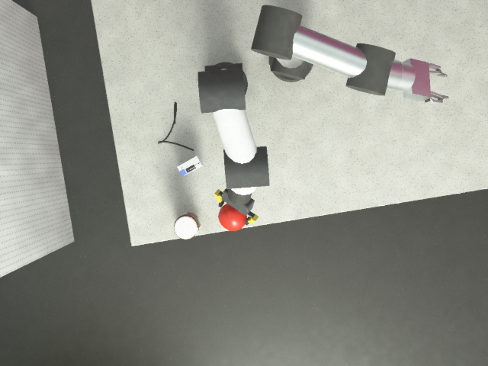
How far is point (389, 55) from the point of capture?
2509mm

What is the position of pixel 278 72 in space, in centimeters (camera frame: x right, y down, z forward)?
(9.7, -31.0, 287.9)

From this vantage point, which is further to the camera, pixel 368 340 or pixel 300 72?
pixel 368 340

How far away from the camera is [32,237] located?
3247mm

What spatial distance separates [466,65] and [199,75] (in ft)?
3.203

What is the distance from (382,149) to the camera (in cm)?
300.6

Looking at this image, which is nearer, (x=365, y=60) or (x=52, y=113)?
(x=365, y=60)

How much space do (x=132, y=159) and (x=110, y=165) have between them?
3.150 ft

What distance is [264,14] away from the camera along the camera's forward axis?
95.75 inches

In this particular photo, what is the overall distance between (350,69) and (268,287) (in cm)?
162.3

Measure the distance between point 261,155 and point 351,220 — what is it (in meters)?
1.543

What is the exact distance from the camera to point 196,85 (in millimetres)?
3004

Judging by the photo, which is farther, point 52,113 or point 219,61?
point 52,113

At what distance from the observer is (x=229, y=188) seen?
250.9cm

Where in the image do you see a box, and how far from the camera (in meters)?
(190,165), 2.916 meters

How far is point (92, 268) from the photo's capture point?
3964 mm

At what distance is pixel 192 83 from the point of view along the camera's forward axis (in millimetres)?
3004

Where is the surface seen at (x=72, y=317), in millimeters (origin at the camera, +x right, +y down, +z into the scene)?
(-660, 519, 3969)
